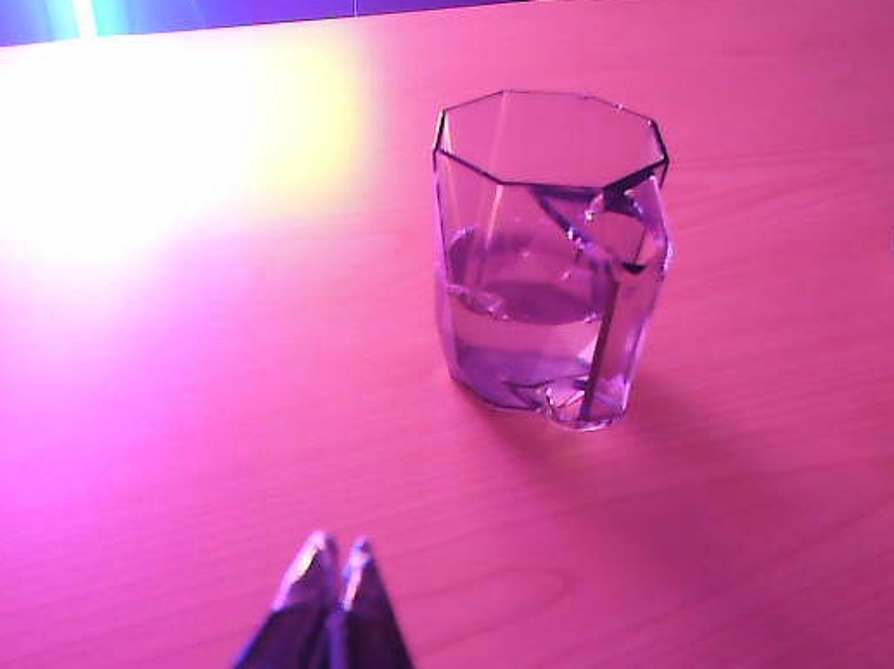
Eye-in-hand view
Only counting the approach direction, the mug near (x=552, y=256) is forward of the fingertip plane by 14.8 centimetres.
With respect to the fingers, the mug near (x=552, y=256) is located on the right.
